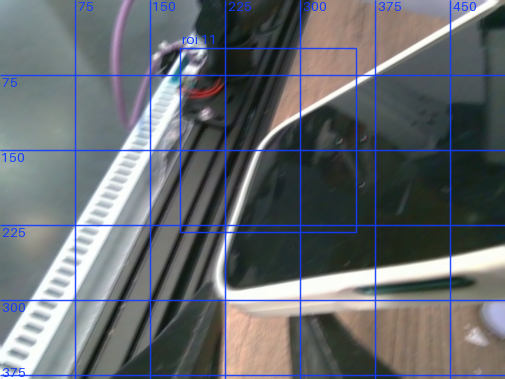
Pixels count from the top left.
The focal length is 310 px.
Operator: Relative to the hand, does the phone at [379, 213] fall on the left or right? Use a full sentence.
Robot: To bring the tool in line with the phone at [379, 213], nudge it right.
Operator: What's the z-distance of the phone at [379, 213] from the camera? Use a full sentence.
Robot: The camera's distance to the phone at [379, 213] comes out to 2.7 in.
